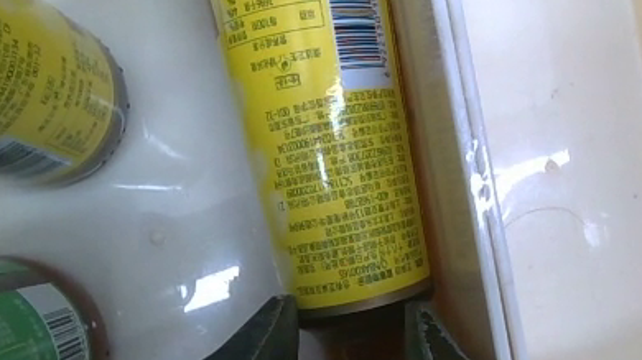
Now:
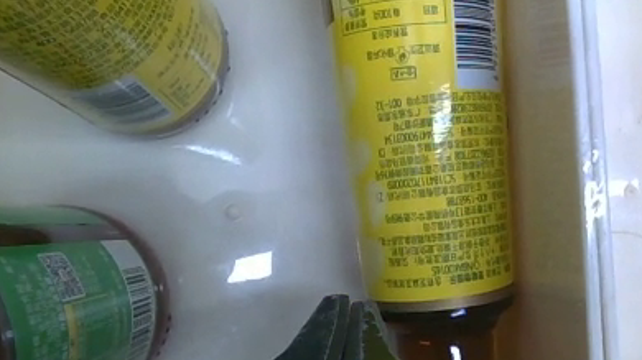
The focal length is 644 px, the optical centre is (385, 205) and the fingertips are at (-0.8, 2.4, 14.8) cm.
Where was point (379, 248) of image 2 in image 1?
[289, 257]
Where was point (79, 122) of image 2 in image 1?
out of view
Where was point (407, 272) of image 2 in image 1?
[315, 278]
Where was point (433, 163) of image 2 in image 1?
[327, 168]
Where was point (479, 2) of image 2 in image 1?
[359, 1]
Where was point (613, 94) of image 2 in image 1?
[521, 73]
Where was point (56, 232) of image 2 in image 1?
out of view
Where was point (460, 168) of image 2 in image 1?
[355, 169]
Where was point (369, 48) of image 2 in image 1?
[252, 59]
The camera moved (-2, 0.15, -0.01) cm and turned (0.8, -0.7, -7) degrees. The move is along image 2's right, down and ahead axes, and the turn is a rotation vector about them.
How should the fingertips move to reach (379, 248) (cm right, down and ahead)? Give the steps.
Match in image 1: (289, 257)
Lens distortion: small
With the camera's turn undone = (289, 257) rotated by (-0.8, 0.7, 7) degrees = (291, 254)
Shift in x = 291 - 379 = -88 px
Pixels from centre = 291 - 385 = -94 px
Depth = (focal length × move right - pixels from centre × move ahead) / shift = (644 × (-2) - (-94) × (-0.01)) / (-88) = (-1288 - 0.94) / (-88) = -1288.94 / (-88) = 14.6 cm
Right of the camera = (x - centre x) × depth / focal length = (379 - 385) × 14.6 / 644 = -0.1 cm
Down from the camera = (y - centre y) × depth / focal length = (248 - 205) × 14.6 / 644 = 1.0 cm
From the fingertips = (right, down, depth) - fingertips = (-0.1, 1.0, 14.6) - (-0.8, 2.4, 14.8) = (0.7, -1.4, -0.2) cm
Is that point where the fingertips would close? maybe
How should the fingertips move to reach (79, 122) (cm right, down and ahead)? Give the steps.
Match in image 1: out of view, so can't triangulate
Depth ≈ 17.6 cm
Right of the camera = (x - centre x) × depth / focal length = (79 - 385) × 17.6 / 644 = -8.4 cm
Down from the camera = (y - centre y) × depth / focal length = (122 - 205) × 17.6 / 644 = -2.3 cm
From the fingertips = (right, down, depth) - fingertips = (-8.4, -2.3, 17.6) - (-0.8, 2.4, 14.8) = (-7.6, -4.7, 2.8) cm
Is that point where the fingertips would close? no
